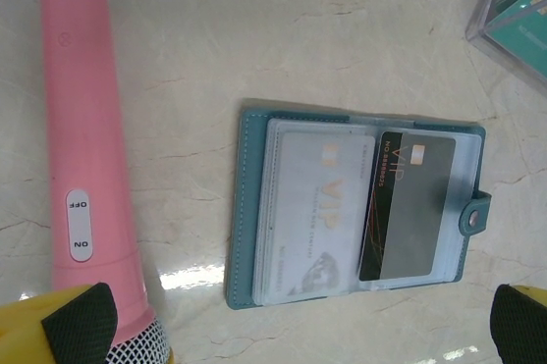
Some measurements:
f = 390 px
If the black credit card at (413, 168) were pushed sideways toward the image's middle, would it go right or left? Return JSON.
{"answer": "left"}
If the robot visits the black credit card at (413, 168) first and then the white VIP card at (323, 176), which way does it travel between them, left or right? Return JSON.
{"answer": "left"}
